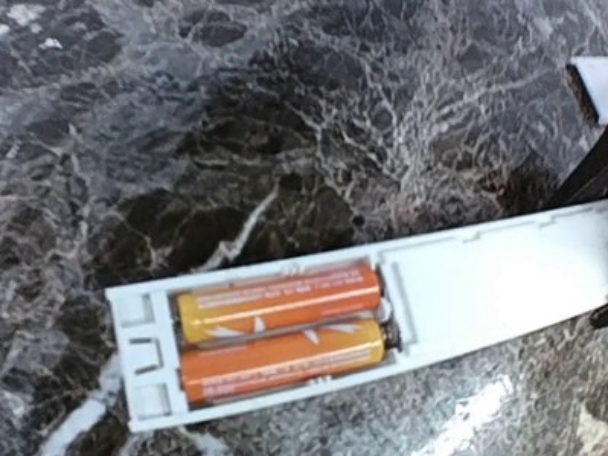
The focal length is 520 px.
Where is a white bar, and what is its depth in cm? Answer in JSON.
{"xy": [476, 287], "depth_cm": 11.4}
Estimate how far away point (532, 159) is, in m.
0.157
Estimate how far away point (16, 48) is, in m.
0.136
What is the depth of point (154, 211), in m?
0.131
